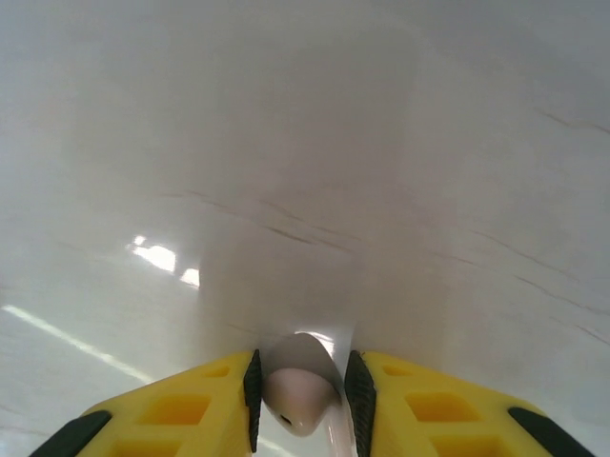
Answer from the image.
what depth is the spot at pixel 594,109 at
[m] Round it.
Roughly 0.07 meters.

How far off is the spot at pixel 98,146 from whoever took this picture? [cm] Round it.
About 8 centimeters.

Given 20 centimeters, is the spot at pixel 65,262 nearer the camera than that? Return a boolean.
true

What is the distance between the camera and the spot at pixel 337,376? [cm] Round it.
It's 9 centimeters away.

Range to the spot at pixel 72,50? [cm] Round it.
I'd say 7 centimeters.

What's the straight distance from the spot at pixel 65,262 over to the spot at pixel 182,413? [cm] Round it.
The distance is about 5 centimeters.

